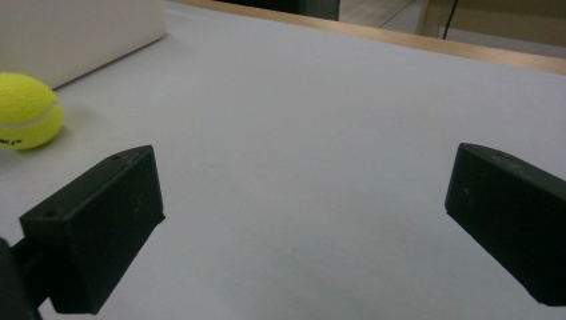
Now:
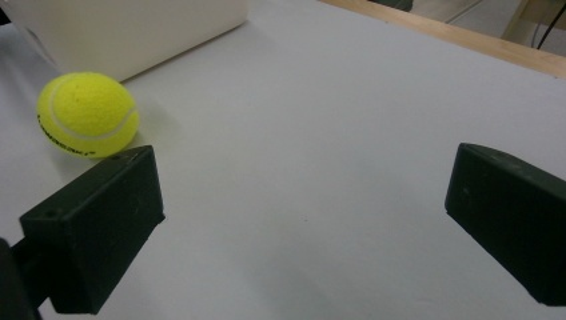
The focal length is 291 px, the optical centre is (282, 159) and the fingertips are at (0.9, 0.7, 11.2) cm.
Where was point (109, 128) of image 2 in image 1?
[32, 116]
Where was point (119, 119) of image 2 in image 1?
[42, 109]
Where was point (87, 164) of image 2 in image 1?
[15, 154]
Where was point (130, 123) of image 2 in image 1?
[54, 114]
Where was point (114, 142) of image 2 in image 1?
[39, 130]
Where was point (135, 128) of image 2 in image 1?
[60, 121]
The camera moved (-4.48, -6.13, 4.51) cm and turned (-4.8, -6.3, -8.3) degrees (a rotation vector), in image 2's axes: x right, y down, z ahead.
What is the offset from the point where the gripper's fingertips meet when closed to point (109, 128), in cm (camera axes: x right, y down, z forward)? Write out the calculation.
Same point in image 1: (32, 116)
Lens distortion: small
With the camera's turn undone = (32, 116) rotated by (4.8, 6.3, 8.3) degrees = (88, 64)
Shift in y = 64 - 128 = -64 px
Pixels from centre = 64 - 159 = -95 px
Depth = (focal length × move down - pixels from centre × move ahead) / shift = (291 × (-6.13) - (-95) × 4.51) / (-64) = (-1783.83 - (-428.45)) / (-64) = -1355.38 / (-64) = 21.2 cm
Right of the camera ≈ -12.8 cm
Down from the camera ≈ -2.3 cm
Offset = (right, down, depth) - fingertips = (-12.8, -2.3, 21.2) - (0.9, 0.7, 11.2) = (-13.7, -3.0, 10.0) cm
Would the fingertips close on that exact spot? no
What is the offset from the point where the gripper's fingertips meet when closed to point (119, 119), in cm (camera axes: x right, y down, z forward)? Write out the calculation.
Same point in image 1: (42, 109)
Lens distortion: small
With the camera's turn undone = (42, 109) rotated by (4.8, 6.3, 8.3) degrees = (98, 58)
Shift in y = 58 - 119 = -61 px
Pixels from centre = 58 - 159 = -101 px
Depth = (focal length × move down - pixels from centre × move ahead) / shift = (291 × (-6.13) - (-101) × 4.51) / (-61) = (-1783.83 - (-455.51)) / (-61) = -1328.32 / (-61) = 21.8 cm
Right of the camera = (x - centre x) × depth / focal length = (119 - 282) × 21.8 / 291 = -12.2 cm
Down from the camera = (y - centre y) × depth / focal length = (119 - 159) × 21.8 / 291 = -3.0 cm
Offset = (right, down, depth) - fingertips = (-12.2, -3.0, 21.8) - (0.9, 0.7, 11.2) = (-13.1, -3.7, 10.6) cm
Would the fingertips close on that exact spot? no
